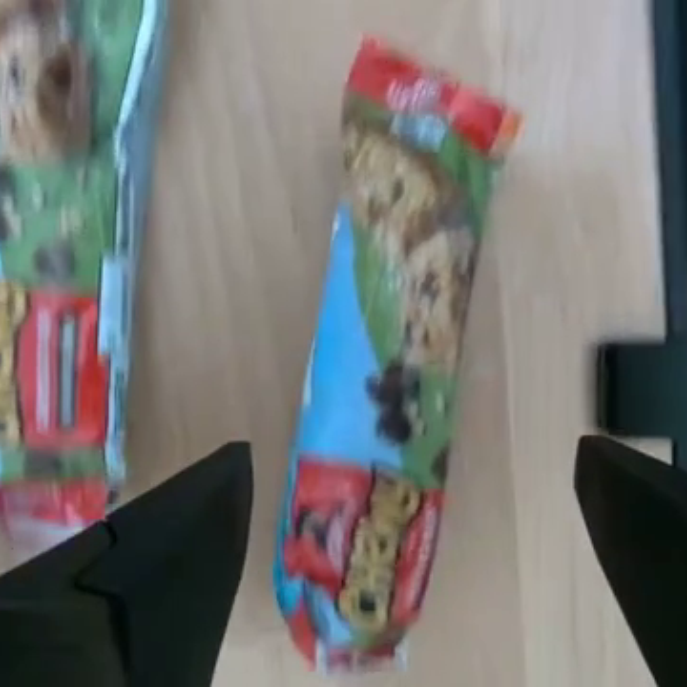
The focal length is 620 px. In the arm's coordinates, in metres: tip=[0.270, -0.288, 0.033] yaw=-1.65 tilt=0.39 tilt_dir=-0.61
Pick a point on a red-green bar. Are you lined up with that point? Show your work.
Red-green bar: at (388, 344)
Where the gripper would land: (392, 446)
Gap right in the image ~ -0.002 m
Gap up in the image ~ 0.020 m
Image right, in the arm's axes = (cos(yaw), sin(yaw)) = (cos(-1.65), sin(-1.65)) = (-0.079, -0.997)
Image up, in the arm's axes = (-sin(yaw), cos(yaw)) = (0.997, -0.079)
Move = gap right * image right + gap up * image up = -0.002 * (-0.079, -0.997) + 0.020 * (0.997, -0.079) = (0.020, 0.000) m
Goal = tip + move = (0.270, -0.288) + (0.020, 0.000) = (0.290, -0.288) m
Length of the move = sqrt(0.020**2 + 0.000**2) = 0.02000 m
Lined up (within 0.02 m)? 0.02000 >= 0.02, so no
